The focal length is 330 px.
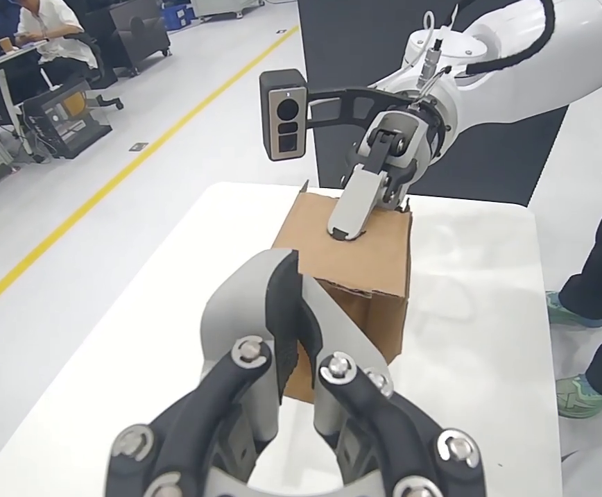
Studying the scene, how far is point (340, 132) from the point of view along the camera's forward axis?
1152 mm

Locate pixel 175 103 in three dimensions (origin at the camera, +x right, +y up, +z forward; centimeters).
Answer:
(-113.3, 129.9, 304.2)

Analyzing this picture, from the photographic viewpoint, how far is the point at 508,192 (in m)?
1.091

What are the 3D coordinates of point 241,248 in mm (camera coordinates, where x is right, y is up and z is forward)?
(-101, 0, 559)

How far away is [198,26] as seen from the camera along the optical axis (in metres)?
5.439

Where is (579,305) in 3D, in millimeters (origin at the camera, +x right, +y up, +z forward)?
(868, -175, 999)

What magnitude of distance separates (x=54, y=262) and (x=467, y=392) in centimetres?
196.6

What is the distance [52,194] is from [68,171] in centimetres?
31.7

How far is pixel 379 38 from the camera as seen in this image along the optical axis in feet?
3.035

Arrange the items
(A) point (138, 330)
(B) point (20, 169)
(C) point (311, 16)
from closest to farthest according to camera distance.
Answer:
(A) point (138, 330) → (C) point (311, 16) → (B) point (20, 169)

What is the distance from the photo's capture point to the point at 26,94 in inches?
100.61

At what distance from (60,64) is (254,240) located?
3145 millimetres

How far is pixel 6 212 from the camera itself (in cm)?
210.6

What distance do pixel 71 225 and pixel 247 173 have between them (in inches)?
42.05

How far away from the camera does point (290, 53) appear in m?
3.582

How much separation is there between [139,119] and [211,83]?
80.9cm

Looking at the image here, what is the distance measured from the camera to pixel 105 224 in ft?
6.003

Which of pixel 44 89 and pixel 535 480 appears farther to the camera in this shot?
pixel 44 89

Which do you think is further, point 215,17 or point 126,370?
point 215,17

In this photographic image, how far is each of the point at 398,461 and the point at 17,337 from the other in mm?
1804

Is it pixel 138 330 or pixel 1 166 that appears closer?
pixel 138 330

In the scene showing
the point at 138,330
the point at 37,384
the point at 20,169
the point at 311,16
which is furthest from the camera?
the point at 20,169

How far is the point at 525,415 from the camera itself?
1.032 ft
